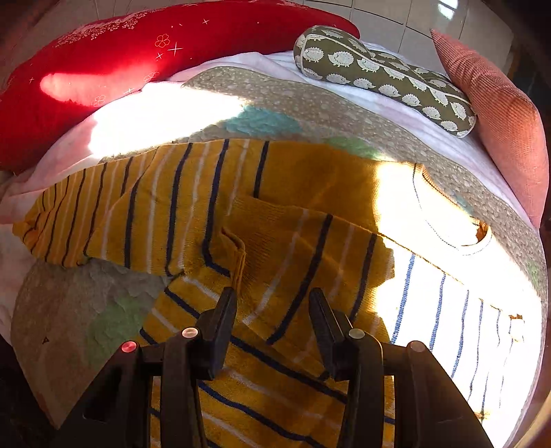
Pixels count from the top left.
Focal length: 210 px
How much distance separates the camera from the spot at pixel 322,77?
294 millimetres
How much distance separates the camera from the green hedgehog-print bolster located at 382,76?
256 millimetres
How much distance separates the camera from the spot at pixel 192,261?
155 millimetres
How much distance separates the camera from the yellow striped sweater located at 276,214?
168 millimetres
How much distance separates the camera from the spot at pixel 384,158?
204 millimetres
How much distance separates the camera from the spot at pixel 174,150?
191 millimetres
